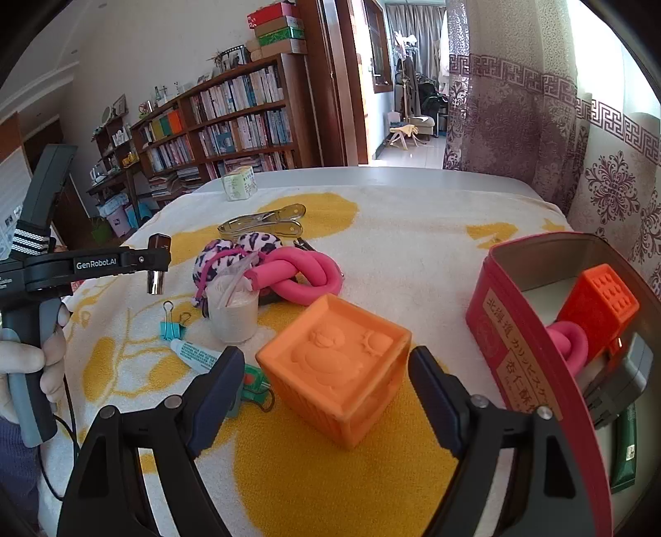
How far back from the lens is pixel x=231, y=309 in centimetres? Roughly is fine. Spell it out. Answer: sixteen centimetres
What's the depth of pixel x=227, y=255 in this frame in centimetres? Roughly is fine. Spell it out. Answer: twenty-two centimetres
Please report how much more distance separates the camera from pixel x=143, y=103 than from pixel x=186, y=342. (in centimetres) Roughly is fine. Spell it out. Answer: one hundred twelve centimetres
